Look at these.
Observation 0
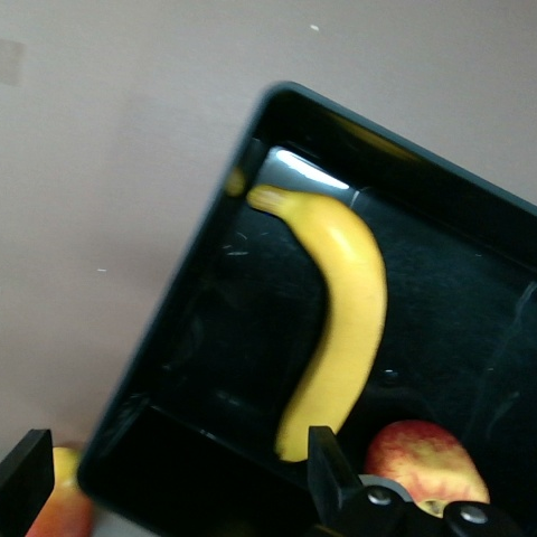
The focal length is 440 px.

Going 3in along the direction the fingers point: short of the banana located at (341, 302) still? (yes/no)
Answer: Yes.
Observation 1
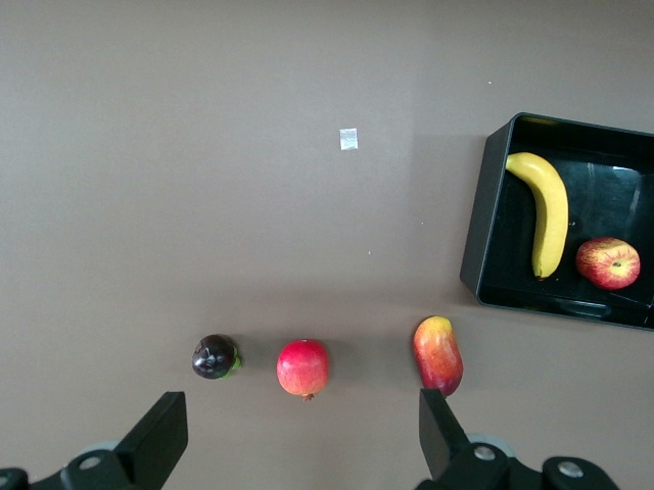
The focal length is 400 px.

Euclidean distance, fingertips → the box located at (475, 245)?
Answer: 17.2in.
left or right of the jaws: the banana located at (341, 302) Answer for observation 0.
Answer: Right.
